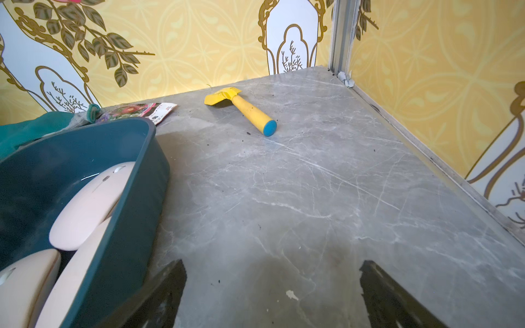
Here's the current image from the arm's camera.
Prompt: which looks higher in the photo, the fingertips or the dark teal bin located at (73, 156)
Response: The dark teal bin located at (73, 156) is higher in the photo.

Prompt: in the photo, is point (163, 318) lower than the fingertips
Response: Yes.

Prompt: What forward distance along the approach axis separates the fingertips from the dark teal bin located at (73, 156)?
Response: 15.5 cm forward.

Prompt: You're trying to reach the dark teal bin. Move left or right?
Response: The answer is left.

